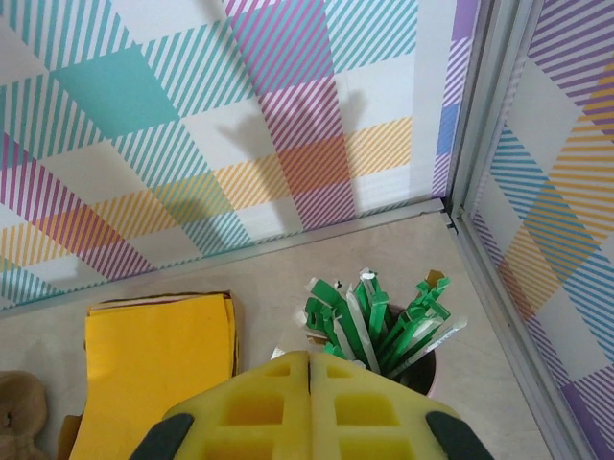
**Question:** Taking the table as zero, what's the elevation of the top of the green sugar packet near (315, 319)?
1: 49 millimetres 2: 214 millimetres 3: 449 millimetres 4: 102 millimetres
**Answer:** 2

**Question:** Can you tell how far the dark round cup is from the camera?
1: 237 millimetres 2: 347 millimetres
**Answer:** 2

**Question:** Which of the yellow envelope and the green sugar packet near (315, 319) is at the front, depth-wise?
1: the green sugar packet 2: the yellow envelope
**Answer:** 1

